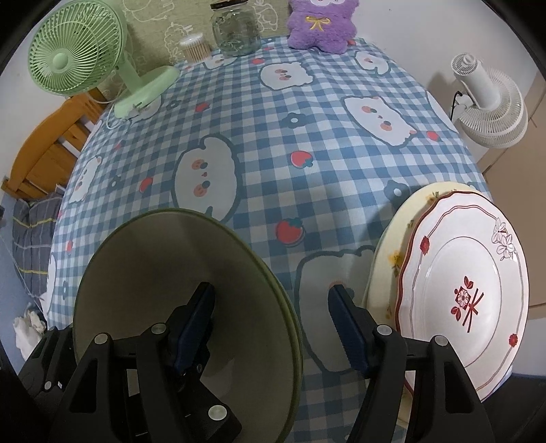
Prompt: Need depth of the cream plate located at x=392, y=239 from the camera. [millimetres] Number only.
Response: 123

